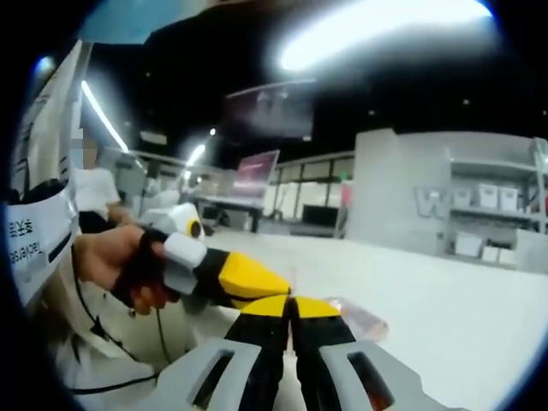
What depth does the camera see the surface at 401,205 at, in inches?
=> 98.5
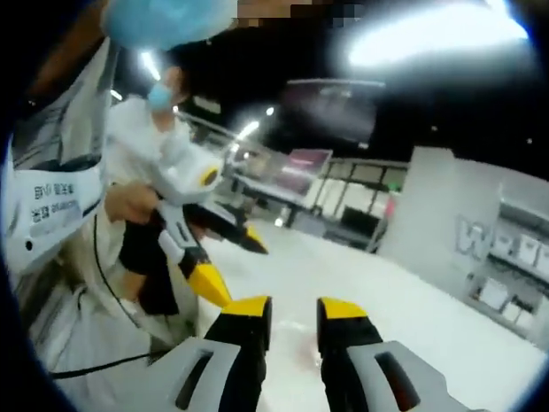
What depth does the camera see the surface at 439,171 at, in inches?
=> 79.8
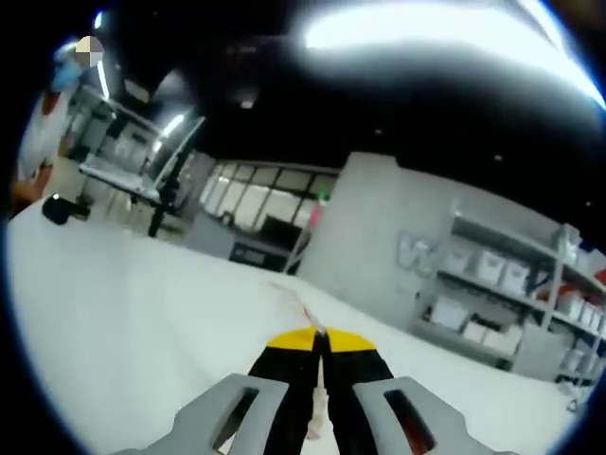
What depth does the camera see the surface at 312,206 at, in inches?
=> 145.9
